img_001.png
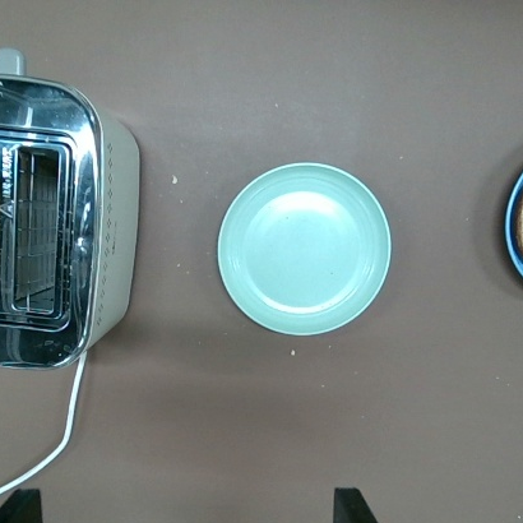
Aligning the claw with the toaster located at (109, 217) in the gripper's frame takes 9.2 cm to the left and 12.2 cm up.
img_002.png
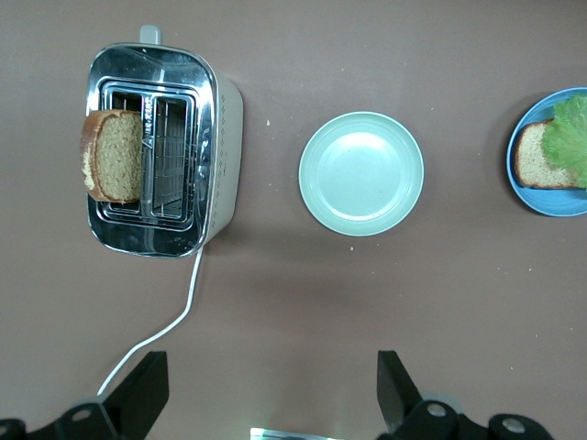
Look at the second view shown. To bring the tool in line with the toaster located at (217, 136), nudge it left.
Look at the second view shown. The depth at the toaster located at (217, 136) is 41.7 cm.
